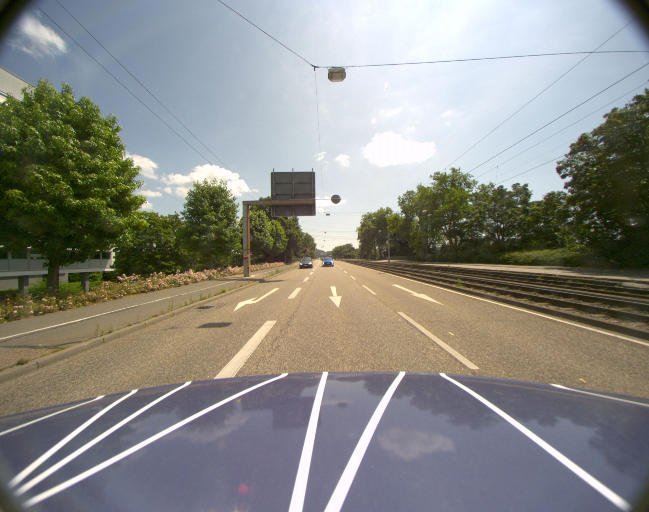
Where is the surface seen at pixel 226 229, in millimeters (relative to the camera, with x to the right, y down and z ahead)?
(-8601, -2487, 19713)

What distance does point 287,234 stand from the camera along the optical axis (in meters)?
46.4

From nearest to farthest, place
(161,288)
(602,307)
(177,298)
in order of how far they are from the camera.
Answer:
(602,307)
(177,298)
(161,288)

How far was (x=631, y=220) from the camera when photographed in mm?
16938

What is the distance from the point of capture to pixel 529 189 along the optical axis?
3345 centimetres

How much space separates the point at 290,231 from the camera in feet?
153

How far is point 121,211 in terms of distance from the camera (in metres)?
8.70

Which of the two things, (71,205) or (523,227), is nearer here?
(71,205)

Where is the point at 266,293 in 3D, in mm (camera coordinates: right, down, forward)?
(-2852, 1674, 11012)

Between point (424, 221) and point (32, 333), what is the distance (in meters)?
48.6

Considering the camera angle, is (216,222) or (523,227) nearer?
(216,222)

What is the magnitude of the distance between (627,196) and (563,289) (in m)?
13.5

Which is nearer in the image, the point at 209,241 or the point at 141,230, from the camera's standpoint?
the point at 141,230

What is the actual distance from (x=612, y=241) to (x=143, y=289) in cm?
3230

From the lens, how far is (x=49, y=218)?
6.66 m

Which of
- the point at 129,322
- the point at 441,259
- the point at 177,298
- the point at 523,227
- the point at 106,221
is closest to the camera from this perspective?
the point at 129,322

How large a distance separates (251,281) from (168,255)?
22100 millimetres

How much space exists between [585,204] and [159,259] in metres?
44.6

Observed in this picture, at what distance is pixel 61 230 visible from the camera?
7.11 metres

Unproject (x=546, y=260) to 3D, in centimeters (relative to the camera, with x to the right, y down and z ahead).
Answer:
(2260, 16, 2329)

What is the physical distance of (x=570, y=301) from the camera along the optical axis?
7508mm

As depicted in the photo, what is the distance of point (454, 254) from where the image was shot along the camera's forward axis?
40449 millimetres

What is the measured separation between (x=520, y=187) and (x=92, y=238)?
152 ft
